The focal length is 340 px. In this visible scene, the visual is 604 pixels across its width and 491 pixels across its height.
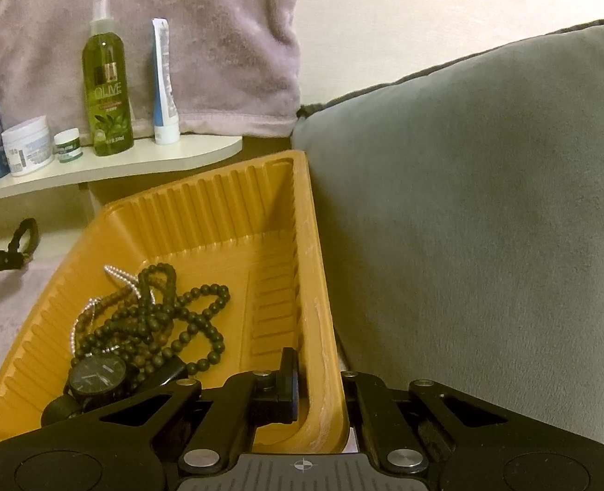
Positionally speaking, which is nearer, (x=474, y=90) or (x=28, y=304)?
(x=474, y=90)

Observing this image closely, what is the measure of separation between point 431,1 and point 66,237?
549 millimetres

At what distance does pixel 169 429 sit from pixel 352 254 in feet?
0.562

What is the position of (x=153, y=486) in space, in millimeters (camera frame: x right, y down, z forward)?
(-25, 39, 43)

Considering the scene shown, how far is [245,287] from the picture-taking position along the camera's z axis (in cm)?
26.1

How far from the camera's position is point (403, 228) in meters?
0.187

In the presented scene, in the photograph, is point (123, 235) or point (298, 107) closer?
point (123, 235)

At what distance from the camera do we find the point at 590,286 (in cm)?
10.8

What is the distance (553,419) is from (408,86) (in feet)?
0.733

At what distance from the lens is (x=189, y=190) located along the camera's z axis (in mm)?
301

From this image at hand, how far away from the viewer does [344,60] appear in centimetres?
38.0

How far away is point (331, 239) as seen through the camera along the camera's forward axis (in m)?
0.238

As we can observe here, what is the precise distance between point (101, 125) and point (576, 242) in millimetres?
392

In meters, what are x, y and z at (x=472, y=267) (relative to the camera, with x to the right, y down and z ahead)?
(0.082, 0.009, 0.152)

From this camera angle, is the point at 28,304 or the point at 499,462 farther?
the point at 28,304

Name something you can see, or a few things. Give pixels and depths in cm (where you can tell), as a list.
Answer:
- orange tray (210, 213): 31.1 cm
- grey cushion (489, 231): 14.6 cm
- black watch (97, 376)

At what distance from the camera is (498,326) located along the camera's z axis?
14.0 cm

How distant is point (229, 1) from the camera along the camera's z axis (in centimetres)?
28.4
